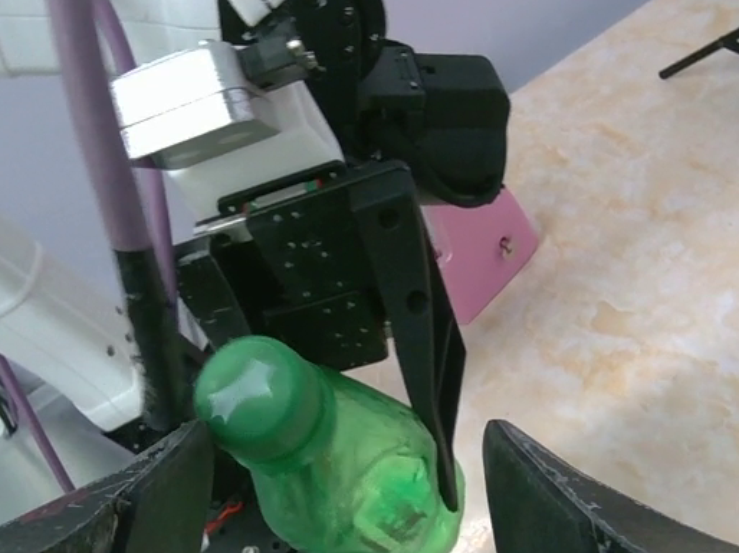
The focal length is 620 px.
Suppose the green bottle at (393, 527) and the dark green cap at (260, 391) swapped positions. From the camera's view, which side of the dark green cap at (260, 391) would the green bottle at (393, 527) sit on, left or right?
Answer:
left
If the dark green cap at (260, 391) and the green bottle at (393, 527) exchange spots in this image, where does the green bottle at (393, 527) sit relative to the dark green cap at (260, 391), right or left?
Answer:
left
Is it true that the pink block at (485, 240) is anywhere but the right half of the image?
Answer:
no
